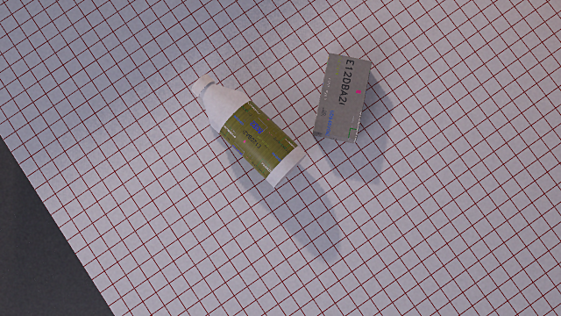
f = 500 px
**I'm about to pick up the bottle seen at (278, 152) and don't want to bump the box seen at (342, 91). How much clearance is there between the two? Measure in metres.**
0.03 m.

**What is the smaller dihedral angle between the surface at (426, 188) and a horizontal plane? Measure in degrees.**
0°.

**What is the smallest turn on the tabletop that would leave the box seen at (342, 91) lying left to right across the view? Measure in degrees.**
78°.

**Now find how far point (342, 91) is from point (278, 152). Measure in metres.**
0.12 m.

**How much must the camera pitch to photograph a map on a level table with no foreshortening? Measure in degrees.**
6°.

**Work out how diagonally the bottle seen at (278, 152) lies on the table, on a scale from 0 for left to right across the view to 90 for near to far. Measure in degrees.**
44°.

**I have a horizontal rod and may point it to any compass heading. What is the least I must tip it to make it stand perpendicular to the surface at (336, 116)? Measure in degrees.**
90°.

